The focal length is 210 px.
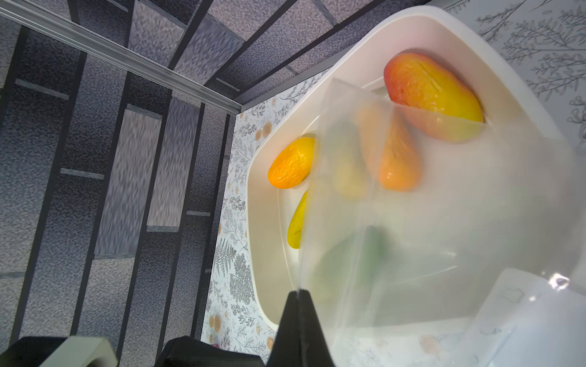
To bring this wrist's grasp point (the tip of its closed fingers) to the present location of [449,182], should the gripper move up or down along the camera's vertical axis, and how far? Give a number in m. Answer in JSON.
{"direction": "up", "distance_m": 0.053}

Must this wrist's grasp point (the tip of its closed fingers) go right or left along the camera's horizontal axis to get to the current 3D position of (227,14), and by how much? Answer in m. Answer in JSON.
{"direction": "left", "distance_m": 0.128}

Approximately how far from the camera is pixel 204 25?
40.9 cm

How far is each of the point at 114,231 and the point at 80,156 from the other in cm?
18.0

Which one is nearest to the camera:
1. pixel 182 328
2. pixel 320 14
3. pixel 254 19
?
pixel 320 14

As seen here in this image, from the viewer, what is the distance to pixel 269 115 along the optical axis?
0.53 m

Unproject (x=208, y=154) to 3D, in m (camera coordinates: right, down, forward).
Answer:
(-0.286, -0.093, 0.676)

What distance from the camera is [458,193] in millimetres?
211

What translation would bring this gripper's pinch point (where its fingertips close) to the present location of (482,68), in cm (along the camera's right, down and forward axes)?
(14.9, -13.8, 6.9)

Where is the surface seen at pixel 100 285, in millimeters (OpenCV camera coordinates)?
(-473, 227, 496)

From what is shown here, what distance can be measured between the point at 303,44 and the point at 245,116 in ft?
0.91

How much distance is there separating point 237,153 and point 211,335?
1.581 feet

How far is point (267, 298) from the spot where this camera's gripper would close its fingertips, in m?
0.26

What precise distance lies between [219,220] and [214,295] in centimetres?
21.5

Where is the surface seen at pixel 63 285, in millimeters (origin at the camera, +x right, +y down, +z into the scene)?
(-517, 206, 455)

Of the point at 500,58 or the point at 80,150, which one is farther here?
the point at 80,150

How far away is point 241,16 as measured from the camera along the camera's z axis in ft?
1.25

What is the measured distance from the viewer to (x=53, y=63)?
444mm

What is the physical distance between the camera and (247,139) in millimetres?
597

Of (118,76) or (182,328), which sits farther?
(182,328)

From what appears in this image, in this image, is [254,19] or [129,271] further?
[129,271]

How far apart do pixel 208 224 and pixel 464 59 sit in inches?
27.36

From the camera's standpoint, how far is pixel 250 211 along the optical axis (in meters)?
0.39

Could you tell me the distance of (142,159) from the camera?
55.4 cm

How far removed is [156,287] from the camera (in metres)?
0.57

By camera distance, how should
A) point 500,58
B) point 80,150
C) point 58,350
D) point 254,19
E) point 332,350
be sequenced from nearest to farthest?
point 58,350, point 500,58, point 332,350, point 254,19, point 80,150

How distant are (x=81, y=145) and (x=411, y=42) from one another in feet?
2.22
